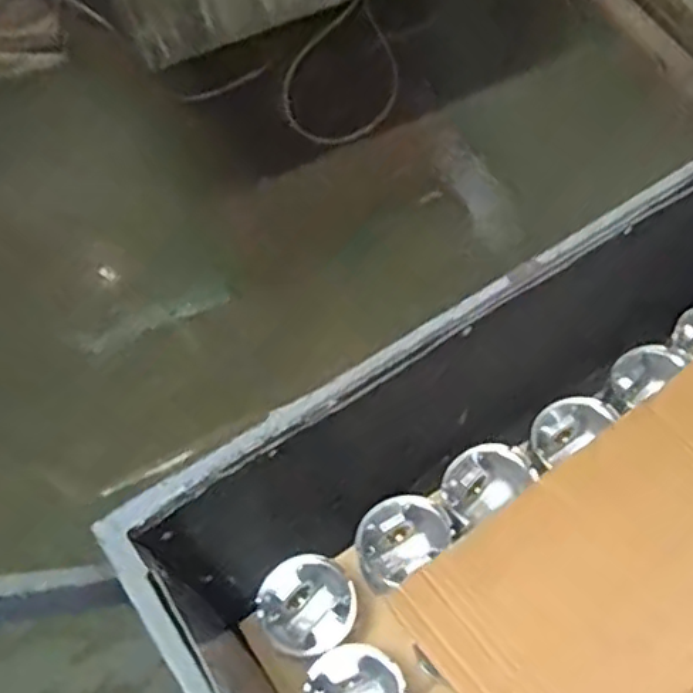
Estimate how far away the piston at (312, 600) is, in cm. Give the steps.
Opposite edges: (304, 554), (304, 659)
Actual span ≈ 12.3 cm
Apparent span = 659 - 554 = 105 px
Focal length ≈ 800 px
Distance from the camera = focal length × actual span / apparent span = 800 × 12.3 / 105 = 93.7 cm
